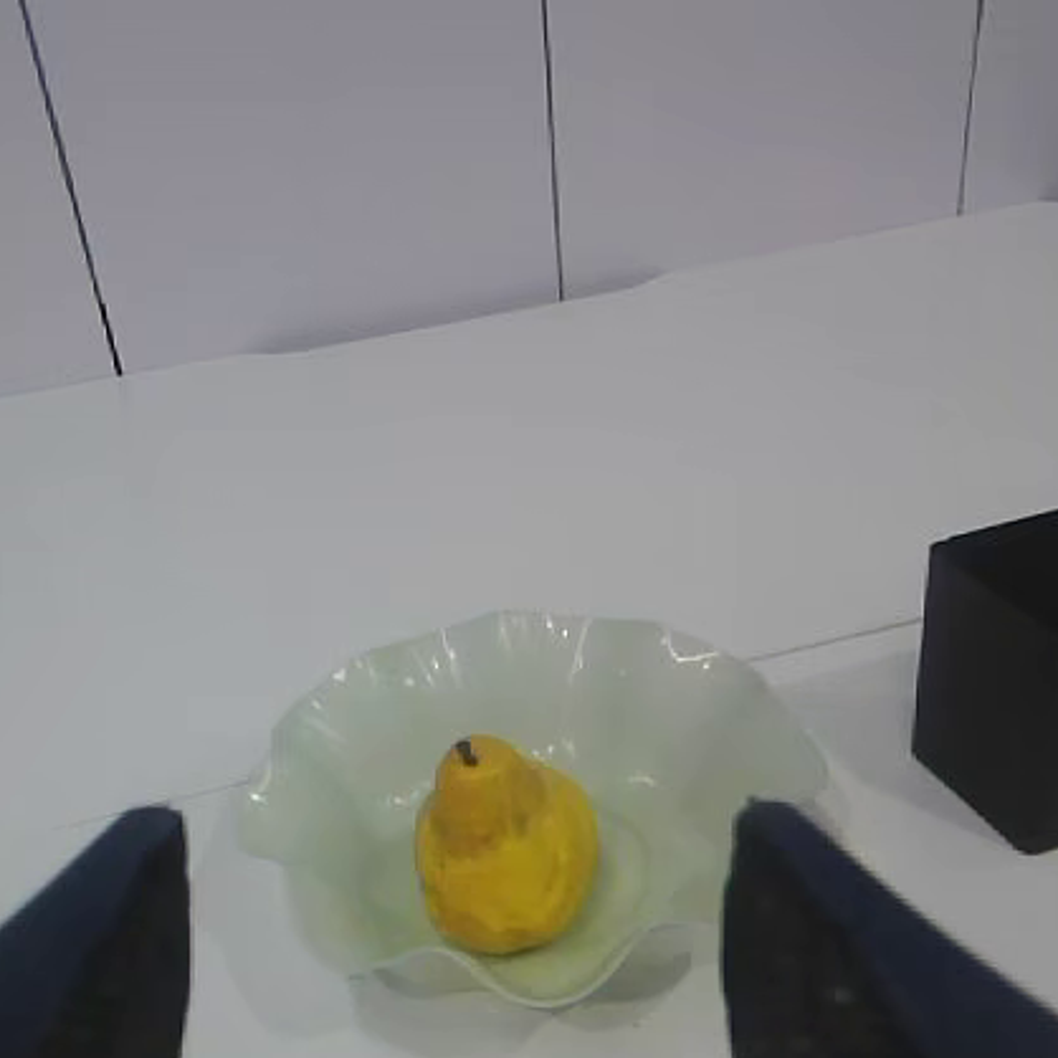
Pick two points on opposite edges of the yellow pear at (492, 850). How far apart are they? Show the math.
True size: about 6.8 cm
Opposite edges: (419, 818), (591, 893)
Apparent size = sqrt((591 - 419)^2 + (893 - 818)^2) = 188 px
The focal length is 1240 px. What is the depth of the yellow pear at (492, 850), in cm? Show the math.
Distance = focal length * true size / apparent size = 1240 * 6.8 / 188 = 44.9 cm
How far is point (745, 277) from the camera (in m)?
1.117
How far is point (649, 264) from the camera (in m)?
1.149
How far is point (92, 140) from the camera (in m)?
0.989
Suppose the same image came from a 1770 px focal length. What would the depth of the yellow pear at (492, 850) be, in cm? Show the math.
Distance = focal length * true size / apparent size = 1770 * 6.8 / 188 = 64.0 cm
